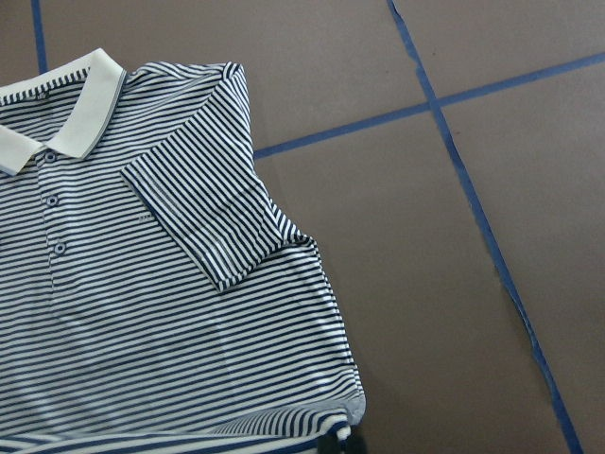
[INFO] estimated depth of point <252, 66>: 48.2cm
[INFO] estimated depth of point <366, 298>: 40.4cm
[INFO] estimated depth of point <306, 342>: 38.6cm
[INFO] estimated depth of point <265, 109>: 46.5cm
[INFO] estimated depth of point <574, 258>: 40.5cm
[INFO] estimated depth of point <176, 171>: 43.1cm
